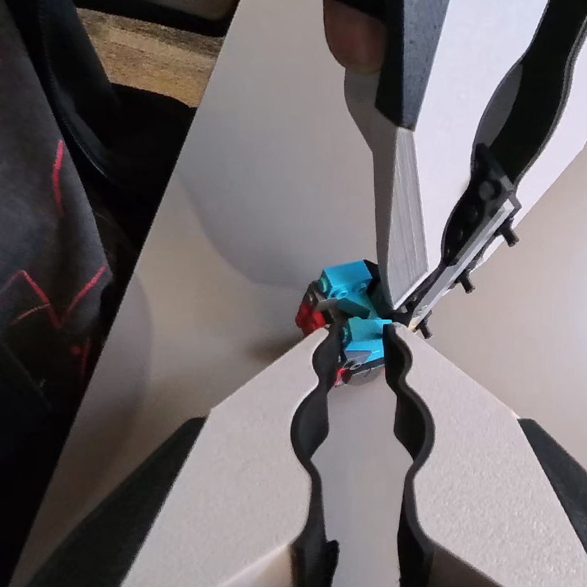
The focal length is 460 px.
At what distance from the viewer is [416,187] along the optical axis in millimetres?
118

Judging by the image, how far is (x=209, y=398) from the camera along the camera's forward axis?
0.181m

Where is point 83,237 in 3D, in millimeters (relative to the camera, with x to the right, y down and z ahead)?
(-81, -19, 210)

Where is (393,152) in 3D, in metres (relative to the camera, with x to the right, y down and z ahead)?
(0.025, -0.032, 0.115)

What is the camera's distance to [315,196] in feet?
0.790

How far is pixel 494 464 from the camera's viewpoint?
76mm

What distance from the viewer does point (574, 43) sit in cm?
11.2

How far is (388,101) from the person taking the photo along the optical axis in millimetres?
110

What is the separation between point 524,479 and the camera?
72mm

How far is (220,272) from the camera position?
0.212 meters

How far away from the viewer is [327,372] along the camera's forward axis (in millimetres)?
123
